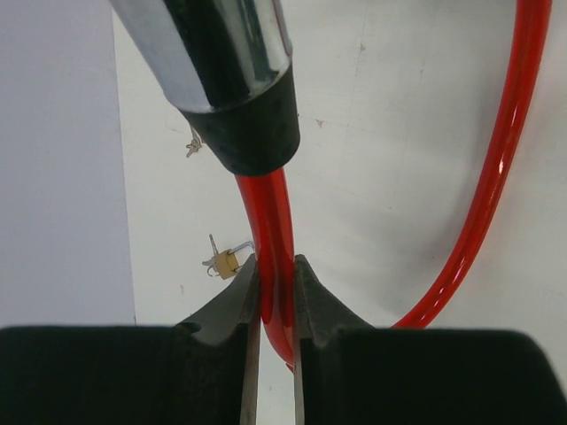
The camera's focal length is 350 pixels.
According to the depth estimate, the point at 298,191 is thirty centimetres from the camera.
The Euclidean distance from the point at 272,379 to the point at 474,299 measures twenty-six centimetres.
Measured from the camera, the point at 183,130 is forty-two centimetres away.
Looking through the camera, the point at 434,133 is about twenty-one centimetres away.
